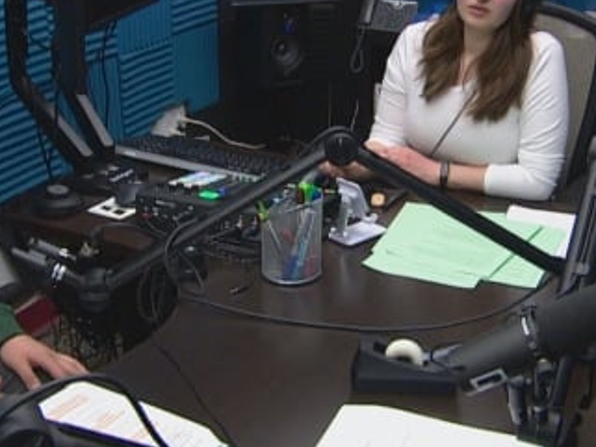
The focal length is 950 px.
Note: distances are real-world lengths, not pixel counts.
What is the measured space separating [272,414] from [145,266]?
10.9 inches

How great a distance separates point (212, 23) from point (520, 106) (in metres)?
2.11

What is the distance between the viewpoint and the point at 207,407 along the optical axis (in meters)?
1.38

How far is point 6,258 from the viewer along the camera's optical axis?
157 centimetres

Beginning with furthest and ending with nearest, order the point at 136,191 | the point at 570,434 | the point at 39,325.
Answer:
1. the point at 39,325
2. the point at 136,191
3. the point at 570,434

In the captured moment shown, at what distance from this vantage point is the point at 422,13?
4.13 m

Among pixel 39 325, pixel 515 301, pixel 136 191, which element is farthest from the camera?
pixel 39 325

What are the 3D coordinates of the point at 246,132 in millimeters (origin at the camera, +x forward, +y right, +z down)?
(4390, -235, -419)

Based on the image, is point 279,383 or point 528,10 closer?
point 279,383

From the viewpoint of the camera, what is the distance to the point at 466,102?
7.62 feet

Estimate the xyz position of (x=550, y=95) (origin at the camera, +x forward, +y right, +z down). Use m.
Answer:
(2.24, 0.61, -0.31)

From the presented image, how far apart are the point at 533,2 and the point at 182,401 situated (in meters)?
1.41

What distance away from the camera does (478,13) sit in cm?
225

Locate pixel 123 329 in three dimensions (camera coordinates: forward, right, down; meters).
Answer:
(2.32, -0.41, 0.25)

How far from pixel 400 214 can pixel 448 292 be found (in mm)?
351

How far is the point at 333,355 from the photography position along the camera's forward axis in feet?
4.95

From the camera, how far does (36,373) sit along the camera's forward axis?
1.68 meters

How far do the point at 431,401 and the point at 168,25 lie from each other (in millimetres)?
2724

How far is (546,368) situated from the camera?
1.21 m

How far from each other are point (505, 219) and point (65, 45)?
1.09m

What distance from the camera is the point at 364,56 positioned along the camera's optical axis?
416cm

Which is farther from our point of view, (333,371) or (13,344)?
(13,344)

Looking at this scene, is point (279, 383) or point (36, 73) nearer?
point (279, 383)
